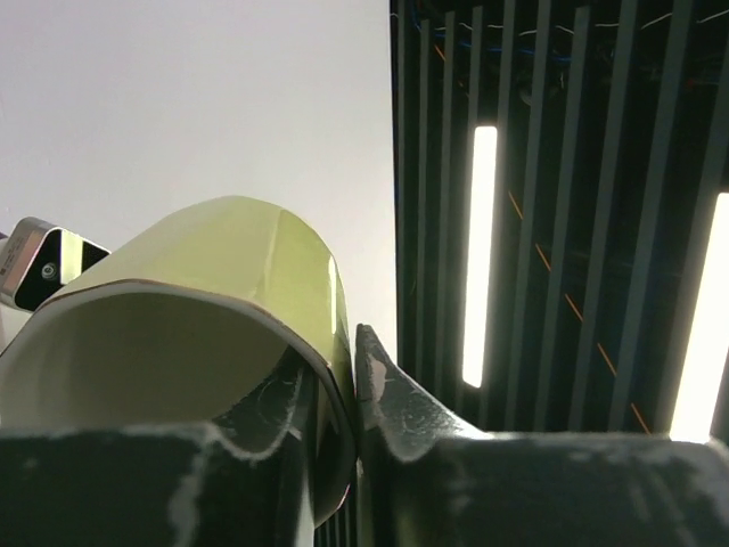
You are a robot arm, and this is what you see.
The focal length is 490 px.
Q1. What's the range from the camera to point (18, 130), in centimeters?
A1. ~51.8 cm

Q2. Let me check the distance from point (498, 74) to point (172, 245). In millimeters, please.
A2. ~2098 mm

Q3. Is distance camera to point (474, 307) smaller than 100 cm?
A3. no

